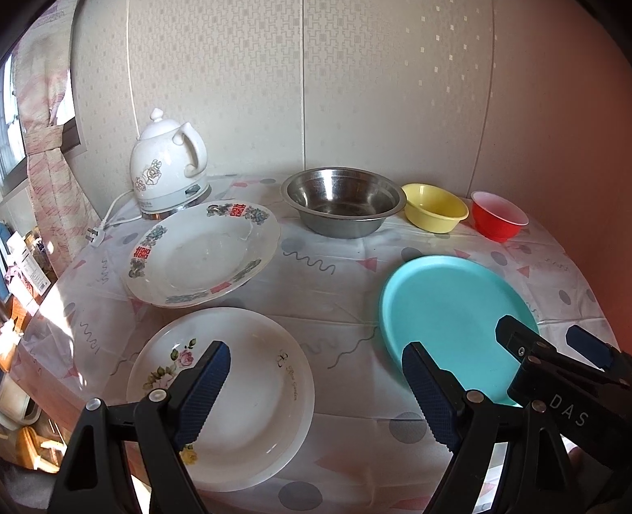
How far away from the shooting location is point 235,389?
0.571 ft

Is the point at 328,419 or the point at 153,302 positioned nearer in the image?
the point at 328,419

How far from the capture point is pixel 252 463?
120mm

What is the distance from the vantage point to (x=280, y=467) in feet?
0.373

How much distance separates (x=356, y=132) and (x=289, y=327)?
408mm

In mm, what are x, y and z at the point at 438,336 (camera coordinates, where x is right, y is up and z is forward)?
(120, -76, 215)

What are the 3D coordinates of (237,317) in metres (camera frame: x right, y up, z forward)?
(-0.069, -0.052, 0.207)

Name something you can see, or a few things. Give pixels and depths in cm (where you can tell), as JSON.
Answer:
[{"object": "steel bowl", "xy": [341, 202], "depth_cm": 41.2}, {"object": "yellow bowl", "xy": [435, 208]}, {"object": "turquoise plate", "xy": [447, 312], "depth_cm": 23.8}, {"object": "red bowl", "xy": [497, 216]}, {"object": "white rose-patterned plate", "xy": [253, 394], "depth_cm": 17.3}, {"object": "white floral electric kettle", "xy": [169, 165], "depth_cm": 34.8}]

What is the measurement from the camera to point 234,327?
20.7cm

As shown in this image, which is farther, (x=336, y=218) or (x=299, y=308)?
(x=336, y=218)

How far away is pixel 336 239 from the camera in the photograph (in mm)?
333

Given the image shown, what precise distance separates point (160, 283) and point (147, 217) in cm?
22.1

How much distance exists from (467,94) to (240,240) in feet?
1.739

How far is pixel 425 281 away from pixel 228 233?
0.263 metres

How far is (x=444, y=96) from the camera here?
0.385 meters

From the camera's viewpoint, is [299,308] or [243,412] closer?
[243,412]

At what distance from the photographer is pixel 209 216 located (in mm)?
339

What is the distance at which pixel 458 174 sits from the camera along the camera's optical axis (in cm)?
49.4
